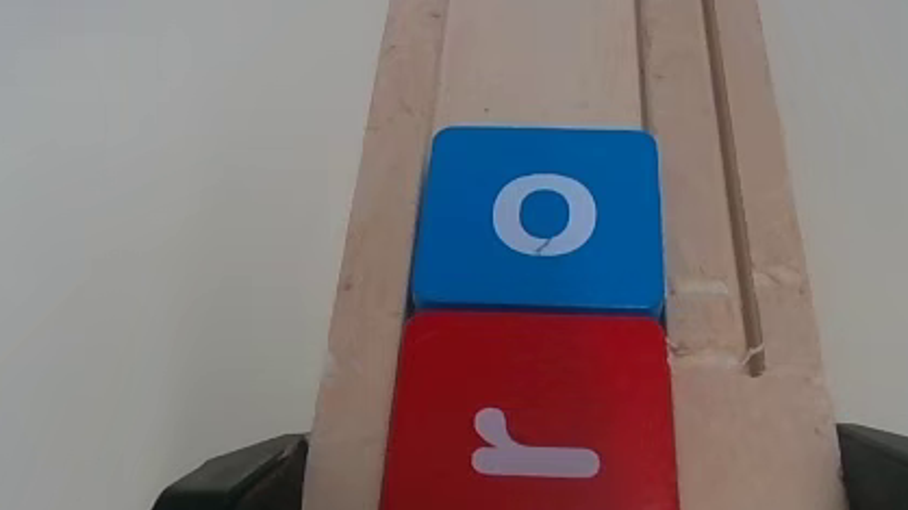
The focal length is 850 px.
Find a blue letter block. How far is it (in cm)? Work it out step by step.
Location: (537, 215)
Opposite edges: (422, 215), (659, 223)
Apparent span = √((659 - 422)² + (223 - 215)²) = 237 px
Actual span ≈ 3.1 cm
Depth = focal length · actual span / apparent span = 850 · 3.1 / 237 = 11.1 cm
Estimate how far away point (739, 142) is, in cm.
12.6
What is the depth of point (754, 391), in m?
0.10
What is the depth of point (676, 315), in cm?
11.1
